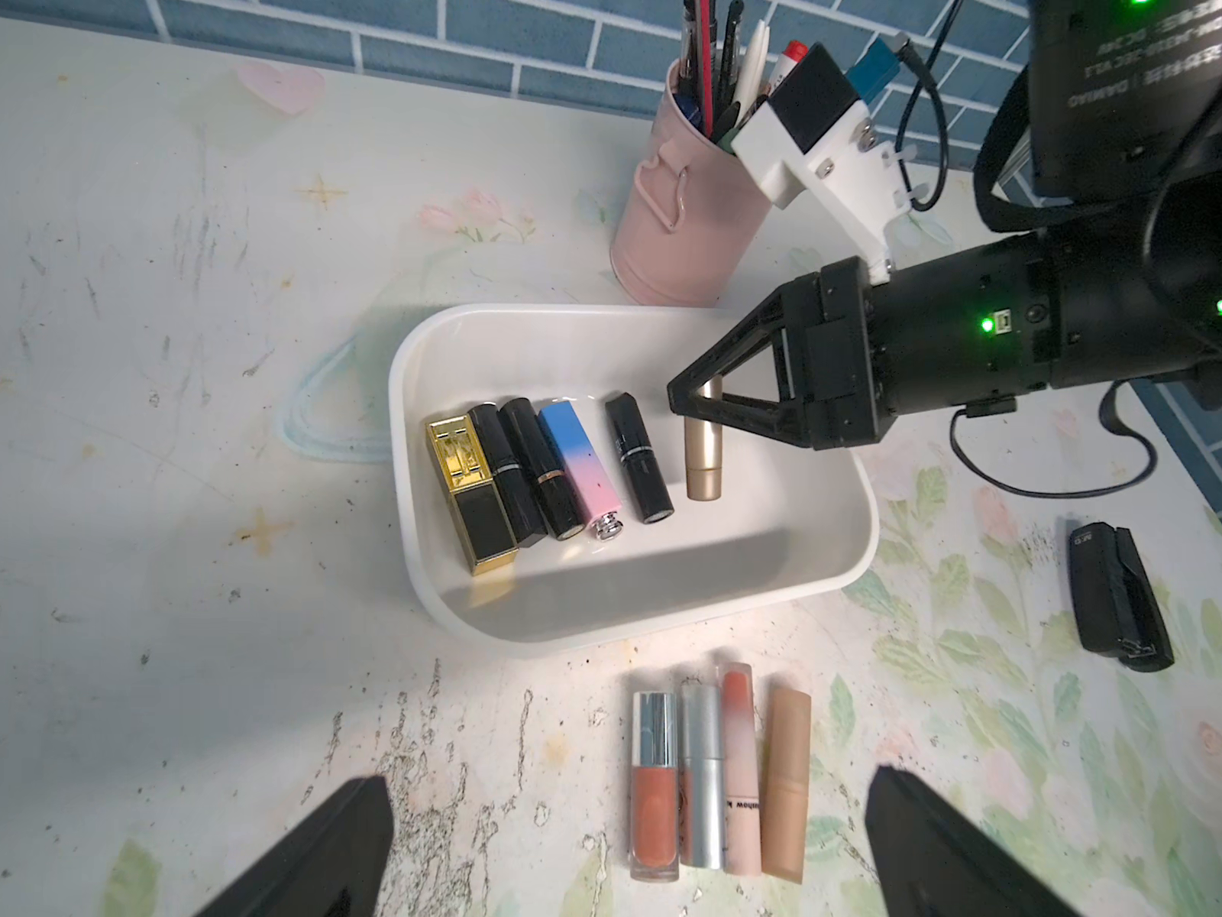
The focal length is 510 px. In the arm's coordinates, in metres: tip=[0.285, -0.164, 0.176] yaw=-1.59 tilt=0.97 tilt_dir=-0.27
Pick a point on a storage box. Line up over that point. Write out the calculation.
Storage box: pixel (586, 311)
Spot straight below the gripper: (505, 770)
Offset right in the image ≈ 0.016 m
Offset up in the image ≈ 0.211 m
Image right, in the arm's axes = (cos(yaw), sin(yaw)) = (cos(-1.59), sin(-1.59)) = (-0.019, -1.000)
Image up, in the arm's axes = (-sin(yaw), cos(yaw)) = (1.000, -0.019)
Move = offset right × image right + offset up × image up = 0.016 × (-0.019, -1.000) + 0.211 × (1.000, -0.019) = (0.211, -0.020) m
New position = tip + move = (0.285, -0.164) + (0.211, -0.020) = (0.496, -0.184) m
Length of the move = √(0.211² + (-0.020)²) = 0.212 m
Lined up already (within 0.02 m)? 0.212 ≥ 0.02, so no
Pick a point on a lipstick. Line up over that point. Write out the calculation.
Lipstick: pixel (703, 465)
Spot straight below the gripper: (505, 770)
Offset right in the image ≈ 0.080 m
Offset up in the image ≈ 0.132 m
Image right, in the arm's axes = (cos(yaw), sin(yaw)) = (cos(-1.59), sin(-1.59)) = (-0.019, -1.000)
Image up, in the arm's axes = (-sin(yaw), cos(yaw)) = (1.000, -0.019)
Move = offset right × image right + offset up × image up = 0.080 × (-0.019, -1.000) + 0.132 × (1.000, -0.019) = (0.130, -0.083) m
New position = tip + move = (0.285, -0.164) + (0.130, -0.083) = (0.415, -0.247) m
Length of the move = √(0.130² + (-0.083)²) = 0.154 m
Lined up already (within 0.02 m)? 0.154 ≥ 0.02, so no
